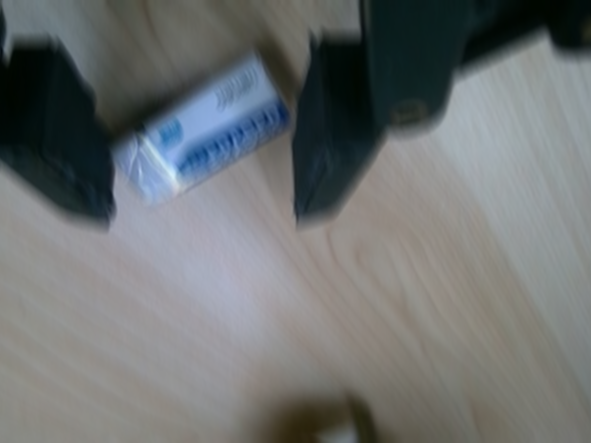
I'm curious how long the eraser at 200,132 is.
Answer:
Approximately 3.9 cm.
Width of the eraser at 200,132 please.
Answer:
roughly 1.6 cm
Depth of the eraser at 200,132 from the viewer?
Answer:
The camera is 8.5 cm from the eraser at 200,132.
